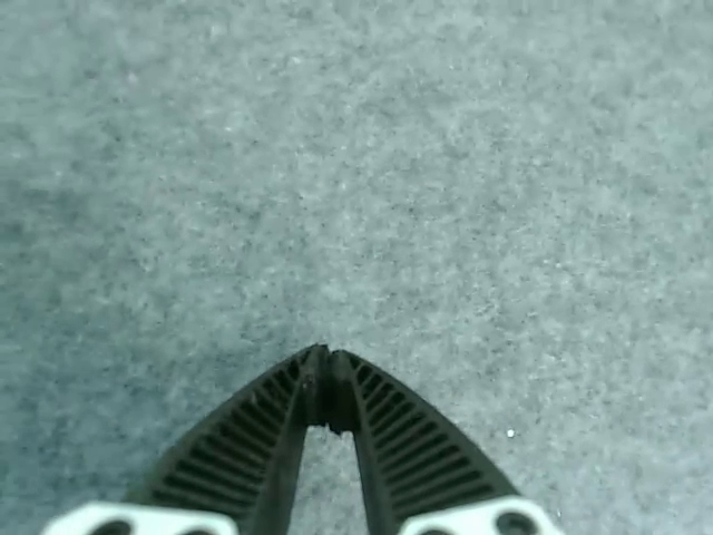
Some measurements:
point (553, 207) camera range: 164 mm
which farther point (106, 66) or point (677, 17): point (677, 17)
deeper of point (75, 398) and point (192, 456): point (75, 398)
